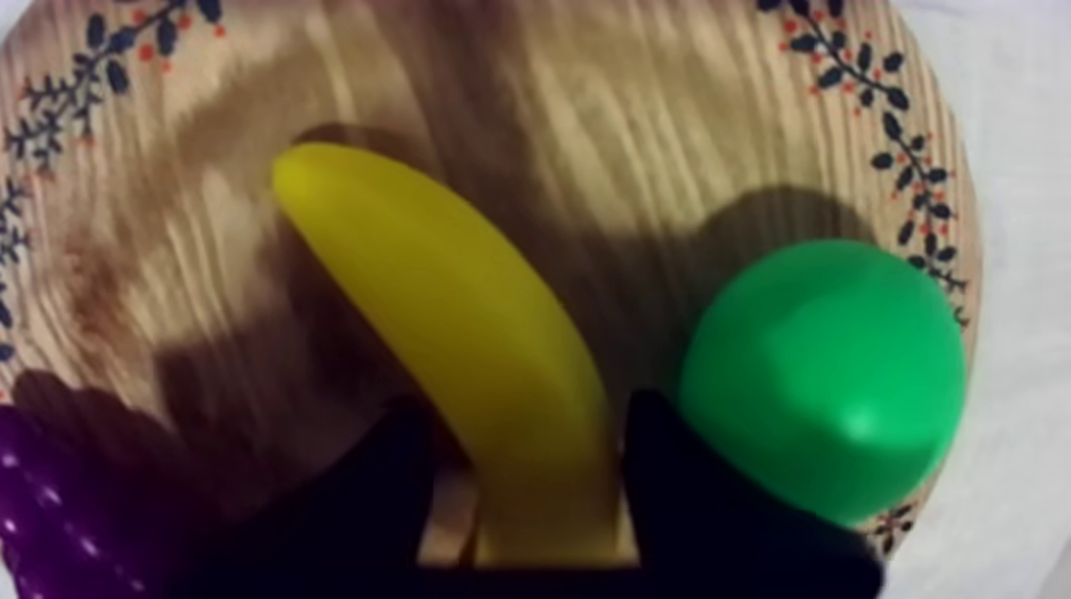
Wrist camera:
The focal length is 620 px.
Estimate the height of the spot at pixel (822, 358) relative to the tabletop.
Its height is 47 mm.
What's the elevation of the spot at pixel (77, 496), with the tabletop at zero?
It's 28 mm up.
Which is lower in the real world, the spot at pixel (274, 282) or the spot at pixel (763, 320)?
The spot at pixel (274, 282) is lower.
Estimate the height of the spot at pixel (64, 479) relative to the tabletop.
Its height is 26 mm.
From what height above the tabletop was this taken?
It's 126 mm up.
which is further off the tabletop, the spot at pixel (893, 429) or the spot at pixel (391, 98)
The spot at pixel (893, 429) is higher.
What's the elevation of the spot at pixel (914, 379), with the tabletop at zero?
Its height is 54 mm.
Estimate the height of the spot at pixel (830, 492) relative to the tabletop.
Its height is 54 mm.
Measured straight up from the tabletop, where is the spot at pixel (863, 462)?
Its height is 56 mm.
